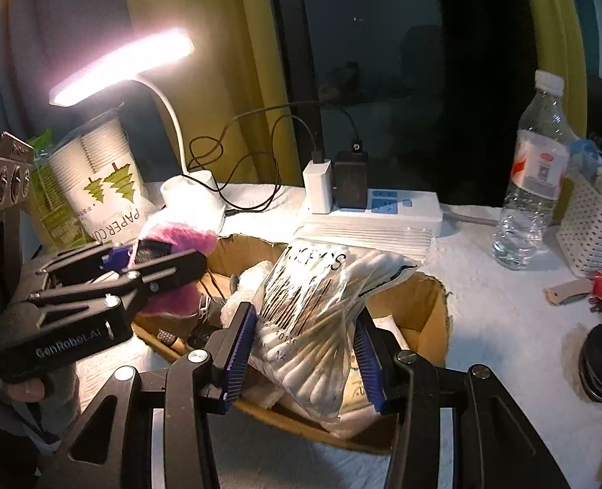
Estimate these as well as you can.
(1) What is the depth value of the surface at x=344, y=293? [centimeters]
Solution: Around 9.4 centimeters.
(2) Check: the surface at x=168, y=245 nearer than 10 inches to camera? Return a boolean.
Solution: true
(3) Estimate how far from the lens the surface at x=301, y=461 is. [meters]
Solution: It's about 0.142 meters away.
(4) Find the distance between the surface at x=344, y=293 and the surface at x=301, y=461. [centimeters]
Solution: Best guess: 15.3 centimeters.
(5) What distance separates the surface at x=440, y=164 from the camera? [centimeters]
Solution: Maybe 59.1 centimeters.
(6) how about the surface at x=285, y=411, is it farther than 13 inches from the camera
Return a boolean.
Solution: false
